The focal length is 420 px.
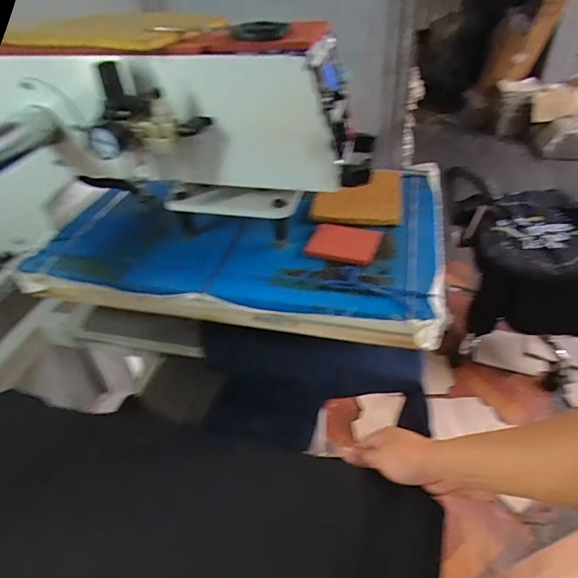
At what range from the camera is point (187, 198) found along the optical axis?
24.22 inches

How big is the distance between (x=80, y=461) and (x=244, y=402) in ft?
0.801

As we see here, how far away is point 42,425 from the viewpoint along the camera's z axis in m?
0.597

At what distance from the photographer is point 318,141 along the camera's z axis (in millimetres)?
520

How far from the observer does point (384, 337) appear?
53.9 centimetres

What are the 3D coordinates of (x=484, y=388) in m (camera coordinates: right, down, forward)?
(0.792, 0.403, 1.706)

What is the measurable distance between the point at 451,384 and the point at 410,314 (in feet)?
4.509

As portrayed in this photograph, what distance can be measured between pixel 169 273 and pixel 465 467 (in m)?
0.457

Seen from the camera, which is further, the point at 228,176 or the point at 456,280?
the point at 456,280

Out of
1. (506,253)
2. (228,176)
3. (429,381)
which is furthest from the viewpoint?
(429,381)

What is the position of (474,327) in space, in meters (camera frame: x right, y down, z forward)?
(0.754, 0.156, 1.709)

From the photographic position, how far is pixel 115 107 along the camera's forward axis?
0.524 m

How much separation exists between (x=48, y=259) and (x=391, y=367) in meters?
0.550

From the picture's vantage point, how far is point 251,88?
49.4 centimetres

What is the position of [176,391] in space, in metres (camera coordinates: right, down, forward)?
(-0.180, 0.163, 0.671)

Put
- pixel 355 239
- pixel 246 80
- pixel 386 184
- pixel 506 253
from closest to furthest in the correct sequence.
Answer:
pixel 246 80 < pixel 355 239 < pixel 386 184 < pixel 506 253

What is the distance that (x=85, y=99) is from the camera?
0.552m

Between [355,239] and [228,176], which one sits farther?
[355,239]

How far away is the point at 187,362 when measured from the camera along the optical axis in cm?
69.4

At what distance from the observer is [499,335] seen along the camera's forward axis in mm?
1734

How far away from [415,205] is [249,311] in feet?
1.137

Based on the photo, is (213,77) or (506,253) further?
(506,253)

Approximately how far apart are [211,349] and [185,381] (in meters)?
0.065
